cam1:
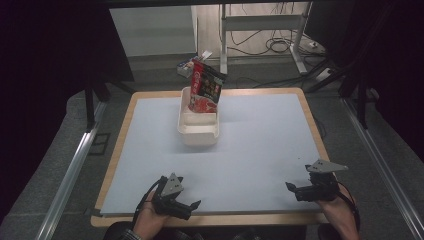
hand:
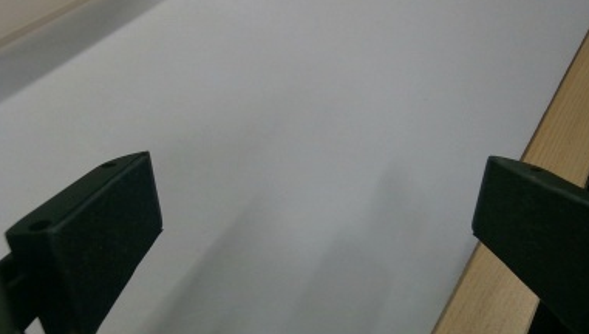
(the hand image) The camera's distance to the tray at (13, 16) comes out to 17 cm.
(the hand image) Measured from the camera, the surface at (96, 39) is 19 cm away.
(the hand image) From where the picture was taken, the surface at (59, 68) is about 17 cm away.
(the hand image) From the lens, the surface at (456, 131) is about 16 cm away.
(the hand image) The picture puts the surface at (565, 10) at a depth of 21 cm.
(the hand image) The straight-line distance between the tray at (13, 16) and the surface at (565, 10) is 31 cm.
